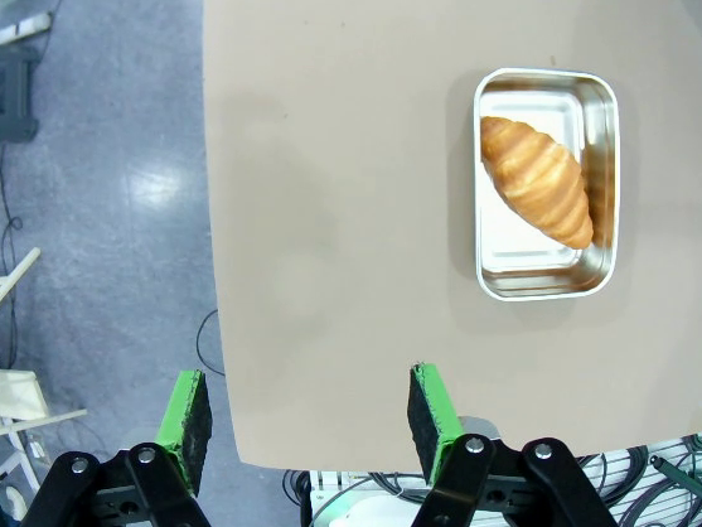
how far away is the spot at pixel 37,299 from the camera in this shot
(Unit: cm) Roughly 144.2 cm
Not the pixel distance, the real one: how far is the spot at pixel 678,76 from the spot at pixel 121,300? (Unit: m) Roughly 1.579 m
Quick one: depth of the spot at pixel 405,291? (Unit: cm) Roughly 42.0 cm
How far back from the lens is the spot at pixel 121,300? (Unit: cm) Roughly 142.3 cm
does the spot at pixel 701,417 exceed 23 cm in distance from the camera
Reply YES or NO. YES
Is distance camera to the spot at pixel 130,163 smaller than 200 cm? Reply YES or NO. YES
